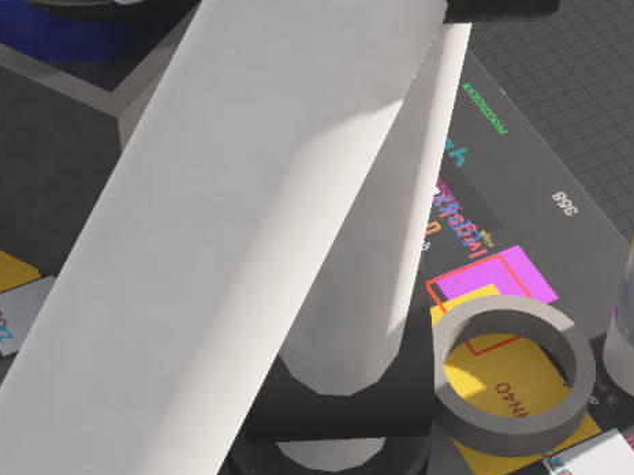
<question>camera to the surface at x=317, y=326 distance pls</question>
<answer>Approx. 0.693 meters.</answer>
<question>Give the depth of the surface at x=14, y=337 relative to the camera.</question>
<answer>Approx. 0.919 meters.</answer>
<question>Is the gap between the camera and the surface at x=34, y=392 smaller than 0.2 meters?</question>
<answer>No.</answer>
